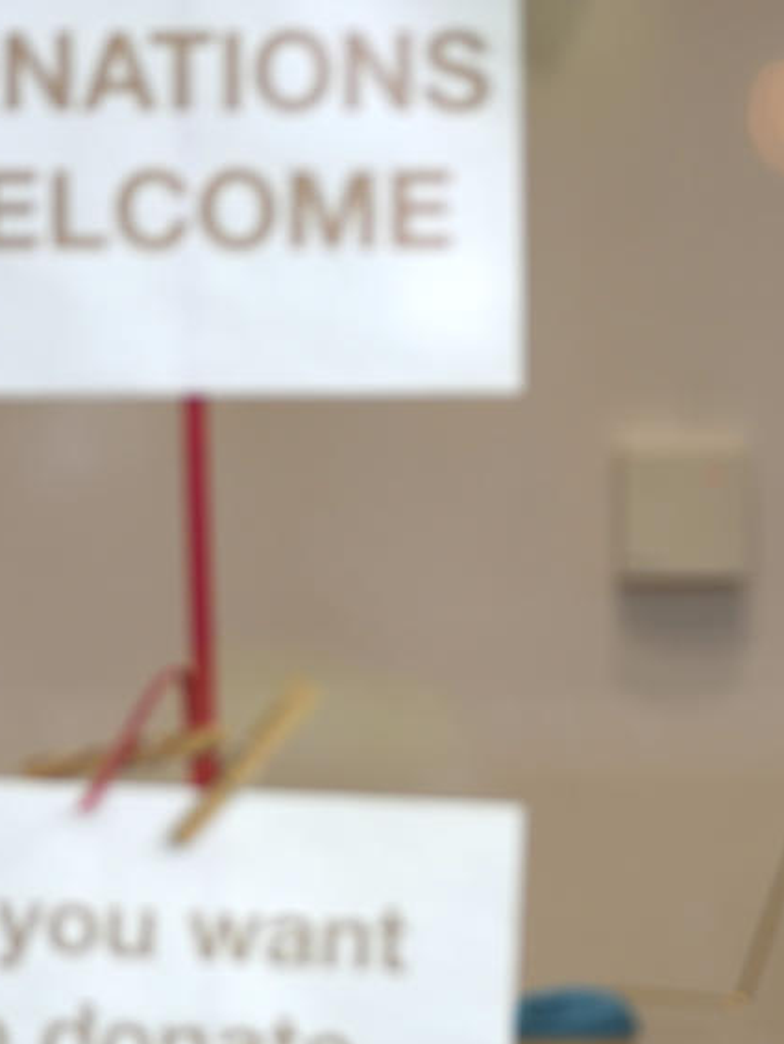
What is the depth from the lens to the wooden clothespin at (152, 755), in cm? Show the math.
Edge pixels: (22, 773), (316, 696)
Real span across the line of sight ≈ 12.1 cm
Apparent span = √((316 - 22)² + (773 - 696)²) = 304 px
Focal length ≈ 5700 px
Distance from the camera = focal length × real span / apparent span = 5700 × 12.1 / 304 = 226.9 cm
